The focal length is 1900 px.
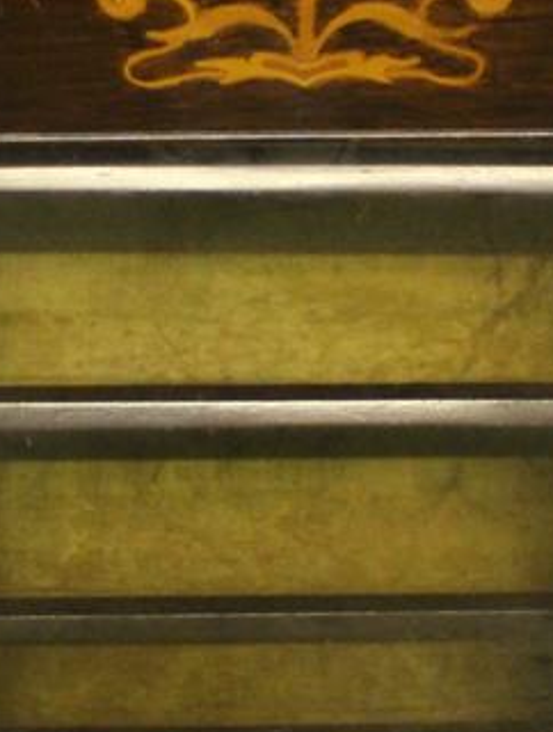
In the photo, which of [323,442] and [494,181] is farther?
[323,442]

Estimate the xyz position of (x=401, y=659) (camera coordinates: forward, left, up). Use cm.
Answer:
(110, -7, -17)

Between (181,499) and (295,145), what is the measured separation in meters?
0.27

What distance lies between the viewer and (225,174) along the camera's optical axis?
819mm

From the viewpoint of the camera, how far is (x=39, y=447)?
0.97 m

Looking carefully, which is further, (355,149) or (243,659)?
(243,659)

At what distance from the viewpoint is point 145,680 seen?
1096 millimetres

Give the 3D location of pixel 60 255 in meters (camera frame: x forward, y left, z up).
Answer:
(0.89, 0.10, 0.05)

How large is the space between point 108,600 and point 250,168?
12.7 inches

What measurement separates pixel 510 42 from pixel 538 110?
0.12ft

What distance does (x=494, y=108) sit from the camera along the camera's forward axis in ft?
2.55

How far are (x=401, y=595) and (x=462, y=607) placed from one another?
3 cm

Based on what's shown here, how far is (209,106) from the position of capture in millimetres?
772

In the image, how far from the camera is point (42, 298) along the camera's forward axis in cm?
90

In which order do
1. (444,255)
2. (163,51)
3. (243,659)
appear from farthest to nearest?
1. (243,659)
2. (444,255)
3. (163,51)

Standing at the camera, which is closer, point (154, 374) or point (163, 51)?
point (163, 51)

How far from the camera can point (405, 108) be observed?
2.55ft

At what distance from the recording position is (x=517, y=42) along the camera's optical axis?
0.76 metres

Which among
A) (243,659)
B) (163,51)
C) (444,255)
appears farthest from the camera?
(243,659)

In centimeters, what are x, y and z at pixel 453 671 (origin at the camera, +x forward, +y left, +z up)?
(110, -10, -17)

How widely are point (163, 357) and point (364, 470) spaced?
0.14m

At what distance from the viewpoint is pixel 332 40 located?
2.46ft

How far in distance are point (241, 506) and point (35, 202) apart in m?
0.23
